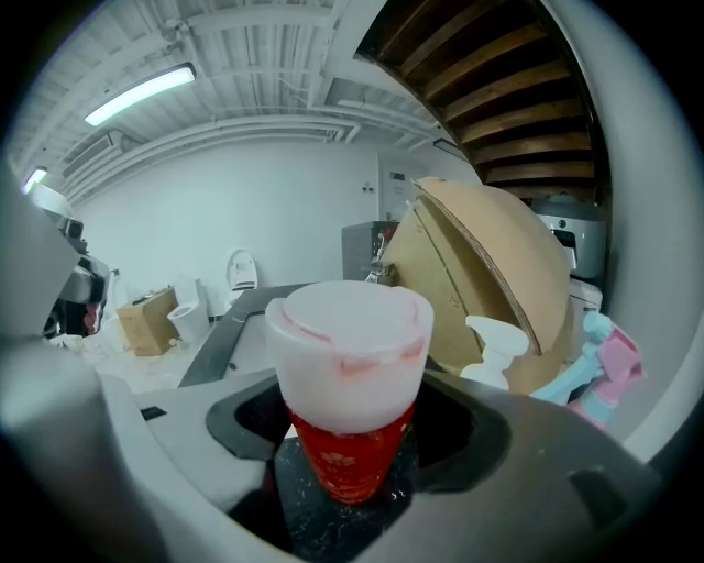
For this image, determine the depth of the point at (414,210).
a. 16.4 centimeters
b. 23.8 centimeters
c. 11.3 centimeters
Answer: b
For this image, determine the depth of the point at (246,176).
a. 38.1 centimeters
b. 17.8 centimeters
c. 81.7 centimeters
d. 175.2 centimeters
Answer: d
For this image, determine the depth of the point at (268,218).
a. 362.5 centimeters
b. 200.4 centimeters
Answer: b
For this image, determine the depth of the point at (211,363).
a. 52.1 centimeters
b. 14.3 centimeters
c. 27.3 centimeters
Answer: c
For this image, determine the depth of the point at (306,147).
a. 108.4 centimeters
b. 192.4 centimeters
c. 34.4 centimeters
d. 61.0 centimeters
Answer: b
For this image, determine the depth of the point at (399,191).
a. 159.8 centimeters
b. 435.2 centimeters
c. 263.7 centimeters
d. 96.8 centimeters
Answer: c
